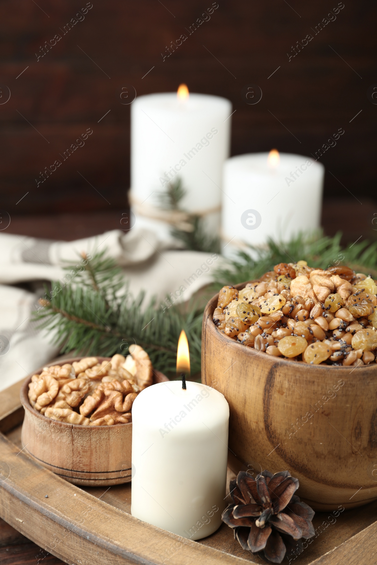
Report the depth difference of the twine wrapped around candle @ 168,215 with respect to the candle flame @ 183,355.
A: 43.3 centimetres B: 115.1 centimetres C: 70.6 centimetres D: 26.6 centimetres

D

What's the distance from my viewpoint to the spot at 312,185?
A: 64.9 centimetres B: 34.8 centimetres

A

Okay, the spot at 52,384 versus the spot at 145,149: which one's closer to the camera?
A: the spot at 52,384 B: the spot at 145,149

A

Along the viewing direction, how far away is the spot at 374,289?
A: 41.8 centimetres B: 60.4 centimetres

A

